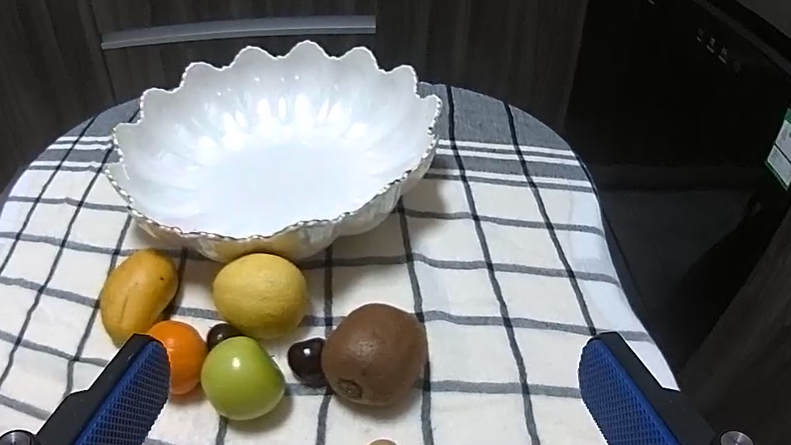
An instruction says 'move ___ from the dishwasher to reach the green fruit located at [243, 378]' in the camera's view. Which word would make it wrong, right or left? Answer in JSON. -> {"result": "right"}
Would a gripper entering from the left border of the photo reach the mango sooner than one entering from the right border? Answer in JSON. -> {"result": "yes"}
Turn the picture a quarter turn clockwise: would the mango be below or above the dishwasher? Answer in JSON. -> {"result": "above"}
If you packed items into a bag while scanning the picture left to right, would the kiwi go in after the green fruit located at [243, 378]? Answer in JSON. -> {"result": "yes"}
